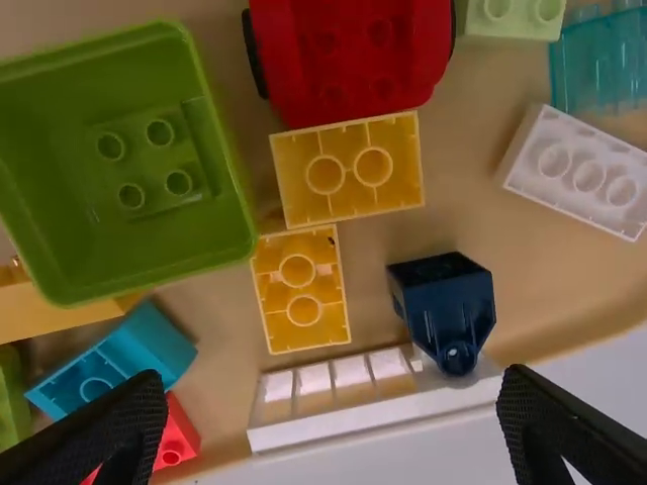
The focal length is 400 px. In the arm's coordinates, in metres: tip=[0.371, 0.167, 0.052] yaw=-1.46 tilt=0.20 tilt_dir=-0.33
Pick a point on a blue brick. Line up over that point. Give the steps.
Blue brick: pixel (443, 293)
Spot straight below the gripper: (320, 298)
Error right in the image ≈ 0.042 m
Error up in the image ≈ 0.005 m
Image right, in the arm's axes = (cos(yaw), sin(yaw)) = (cos(-1.46), sin(-1.46)) = (0.111, -0.994)
Image up, in the arm's axes = (-sin(yaw), cos(yaw)) = (0.994, 0.111)
Move = error right * image right + error up * image up = 0.042 * (0.111, -0.994) + 0.005 * (0.994, 0.111) = (0.010, -0.041) m
Target = tip + move = (0.371, 0.167) + (0.010, -0.041) = (0.381, 0.126) m
Distance to move = sqrt(0.010^2 + (-0.041)^2) = 0.042 m
Lined up to begin with (within 0.02 m)? 0.042 >= 0.02, so no
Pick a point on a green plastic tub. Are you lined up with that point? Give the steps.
Green plastic tub: pixel (122, 191)
Spot straight below the gripper: (320, 298)
Error right in the image ≈ -0.068 m
Error up in the image ≈ 0.040 m
Image right, in the arm's axes = (cos(yaw), sin(yaw)) = (cos(-1.46), sin(-1.46)) = (0.111, -0.994)
Image up, in the arm's axes = (-sin(yaw), cos(yaw)) = (0.994, 0.111)
Move = error right * image right + error up * image up = -0.068 * (0.111, -0.994) + 0.040 * (0.994, 0.111) = (0.032, 0.072) m
Target = tip + move = (0.371, 0.167) + (0.032, 0.072) = (0.403, 0.239) m
Distance to move = sqrt(0.032^2 + 0.072^2) = 0.079 m
Lined up (within 0.02 m)? 0.079 >= 0.02, so no
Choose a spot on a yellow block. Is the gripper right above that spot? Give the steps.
Yellow block: pixel (354, 169)
Spot straight below the gripper: (320, 298)
Error right in the image ≈ 0.011 m
Error up in the image ≈ 0.047 m
Image right, in the arm's axes = (cos(yaw), sin(yaw)) = (cos(-1.46), sin(-1.46)) = (0.111, -0.994)
Image up, in the arm's axes = (-sin(yaw), cos(yaw)) = (0.994, 0.111)
Move = error right * image right + error up * image up = 0.011 * (0.111, -0.994) + 0.047 * (0.994, 0.111) = (0.048, -0.006) m
Target = tip + move = (0.371, 0.167) + (0.048, -0.006) = (0.419, 0.161) m
Distance to move = sqrt(0.048^2 + (-0.006)^2) = 0.048 m
Lined up (within 0.02 m)? 0.048 >= 0.02, so no
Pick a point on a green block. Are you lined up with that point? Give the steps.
Green block: pixel (506, 19)
Spot straight below the gripper: (320, 298)
Error right in the image ≈ 0.059 m
Error up in the image ≈ 0.093 m
Image right, in the arm's axes = (cos(yaw), sin(yaw)) = (cos(-1.46), sin(-1.46)) = (0.111, -0.994)
Image up, in the arm's axes = (-sin(yaw), cos(yaw)) = (0.994, 0.111)
Move = error right * image right + error up * image up = 0.059 * (0.111, -0.994) + 0.093 * (0.994, 0.111) = (0.099, -0.048) m
Target = tip + move = (0.371, 0.167) + (0.099, -0.048) = (0.470, 0.119) m
Distance to move = sqrt(0.099^2 + (-0.048)^2) = 0.110 m
Lined up (within 0.02 m)? 0.110 >= 0.02, so no
